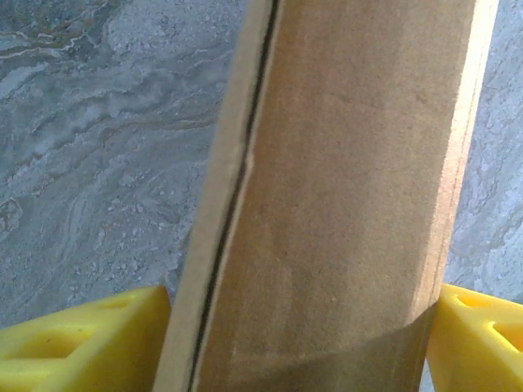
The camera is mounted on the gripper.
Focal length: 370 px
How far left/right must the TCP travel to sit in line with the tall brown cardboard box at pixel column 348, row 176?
right 11 millimeters
